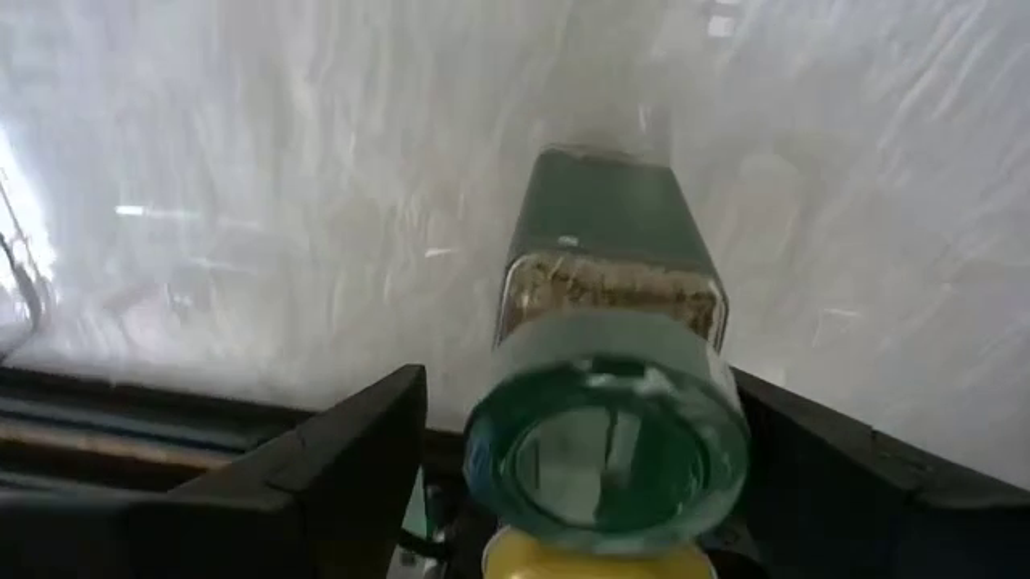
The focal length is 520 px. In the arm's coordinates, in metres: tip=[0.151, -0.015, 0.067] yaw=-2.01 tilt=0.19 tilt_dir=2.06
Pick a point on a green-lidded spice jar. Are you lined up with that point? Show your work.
Green-lidded spice jar: at (612, 290)
Spot straight below the gripper: (576, 237)
Offset right in the image ≈ 0.008 m
Offset up in the image ≈ 0.024 m (measured in the arm's xy plane; from this camera angle, the point appears below the landing spot)
Image right, in the arm's axes = (cos(yaw), sin(yaw)) = (cos(-2.01), sin(-2.01)) = (-0.425, -0.905)
Image up, in the arm's axes = (-sin(yaw), cos(yaw)) = (0.905, -0.425)
Move = offset right × image right + offset up × image up = 0.008 × (-0.425, -0.905) + 0.024 × (0.905, -0.425) = (0.018, -0.017) m
Target = tip + move = (0.151, -0.015) + (0.018, -0.017) = (0.169, -0.032) m
Distance to move = √(0.018² + (-0.017)²) = 0.025 m
Lined up (within 0.02 m)? 0.025 ≥ 0.02, so no
